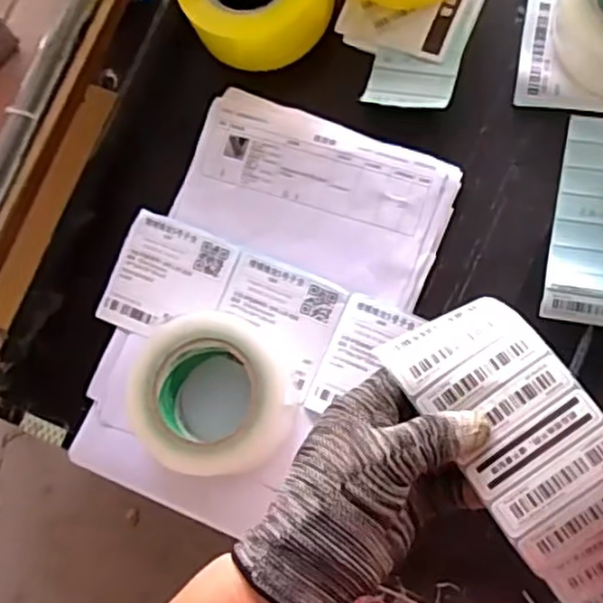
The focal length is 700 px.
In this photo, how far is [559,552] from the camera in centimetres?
31.3

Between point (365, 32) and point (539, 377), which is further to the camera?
point (365, 32)

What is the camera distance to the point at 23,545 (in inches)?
56.38

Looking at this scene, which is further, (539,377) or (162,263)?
(162,263)

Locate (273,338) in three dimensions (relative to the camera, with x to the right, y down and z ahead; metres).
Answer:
(-0.021, 0.033, 0.577)

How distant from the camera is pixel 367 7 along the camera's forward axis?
0.638 meters

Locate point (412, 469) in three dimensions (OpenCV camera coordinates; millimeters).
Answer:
(51, 77, 305)

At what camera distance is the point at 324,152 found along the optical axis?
0.600 meters

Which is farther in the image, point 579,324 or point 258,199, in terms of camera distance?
point 258,199

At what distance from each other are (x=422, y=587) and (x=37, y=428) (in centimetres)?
34.7

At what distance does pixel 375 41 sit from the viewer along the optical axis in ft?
2.066

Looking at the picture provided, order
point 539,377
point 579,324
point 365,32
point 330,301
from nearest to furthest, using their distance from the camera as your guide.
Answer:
point 539,377 → point 579,324 → point 330,301 → point 365,32

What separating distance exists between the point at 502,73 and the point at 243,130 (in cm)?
21.9

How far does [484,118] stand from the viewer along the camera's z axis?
1.923ft

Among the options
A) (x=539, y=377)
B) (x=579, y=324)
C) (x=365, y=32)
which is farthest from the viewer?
(x=365, y=32)

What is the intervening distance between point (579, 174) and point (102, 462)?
17.94 inches

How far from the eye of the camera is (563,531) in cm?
31.1

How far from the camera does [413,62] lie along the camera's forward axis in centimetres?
61.2

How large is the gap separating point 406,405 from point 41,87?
1.340 feet

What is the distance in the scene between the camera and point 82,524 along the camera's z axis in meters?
1.425

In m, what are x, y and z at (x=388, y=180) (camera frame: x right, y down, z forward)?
(0.073, -0.093, 0.582)

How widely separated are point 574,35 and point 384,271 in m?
0.231

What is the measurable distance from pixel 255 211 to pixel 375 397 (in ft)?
0.963
